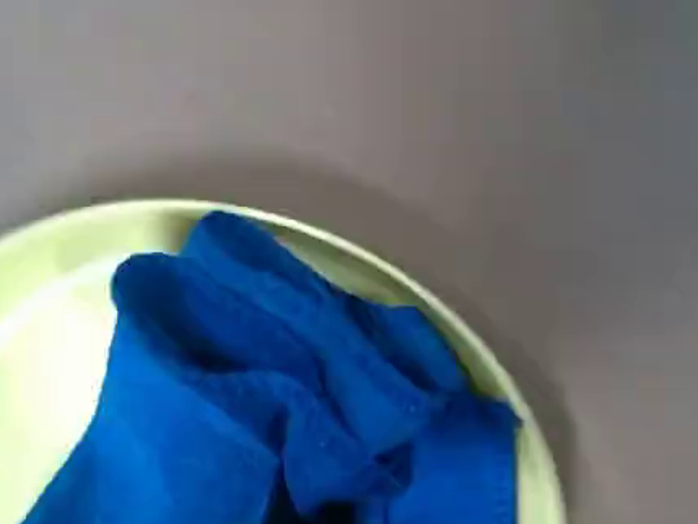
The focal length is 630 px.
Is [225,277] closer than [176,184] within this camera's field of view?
Yes

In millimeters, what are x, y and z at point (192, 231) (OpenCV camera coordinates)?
(-36, -7, 145)

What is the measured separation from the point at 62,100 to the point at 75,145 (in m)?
0.01

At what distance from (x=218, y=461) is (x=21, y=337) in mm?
75

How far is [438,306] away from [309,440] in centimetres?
5.0

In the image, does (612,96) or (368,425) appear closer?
(368,425)

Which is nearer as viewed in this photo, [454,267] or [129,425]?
[129,425]

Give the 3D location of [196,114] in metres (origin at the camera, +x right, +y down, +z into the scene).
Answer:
(-0.039, -0.038, 0.162)

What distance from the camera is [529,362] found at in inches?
6.54

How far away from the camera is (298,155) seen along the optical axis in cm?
16.2

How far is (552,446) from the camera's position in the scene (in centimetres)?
17.0

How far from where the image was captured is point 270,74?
0.16 metres

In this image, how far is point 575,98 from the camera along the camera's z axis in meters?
0.15

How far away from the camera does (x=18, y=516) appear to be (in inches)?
7.21

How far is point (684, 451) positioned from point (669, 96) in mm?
93

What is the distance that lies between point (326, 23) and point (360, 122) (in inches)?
1.00

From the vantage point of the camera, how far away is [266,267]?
14.4cm

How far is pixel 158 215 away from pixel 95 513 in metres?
0.07

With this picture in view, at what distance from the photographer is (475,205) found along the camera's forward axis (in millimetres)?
160

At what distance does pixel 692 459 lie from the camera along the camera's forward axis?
167 millimetres

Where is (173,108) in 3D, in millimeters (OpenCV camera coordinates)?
(-45, -39, 162)
